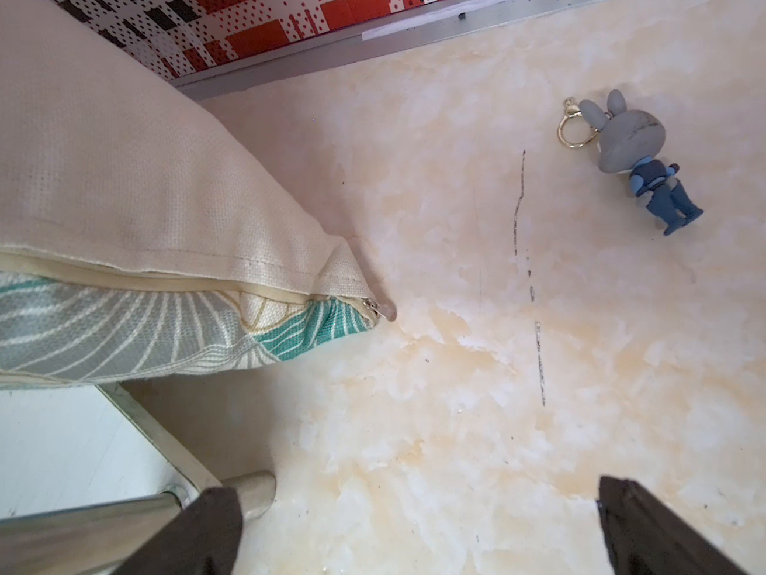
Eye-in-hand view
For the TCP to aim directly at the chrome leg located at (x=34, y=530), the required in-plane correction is 14 centimeters left and 5 centimeters down.
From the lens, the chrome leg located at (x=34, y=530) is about 15 centimeters away.
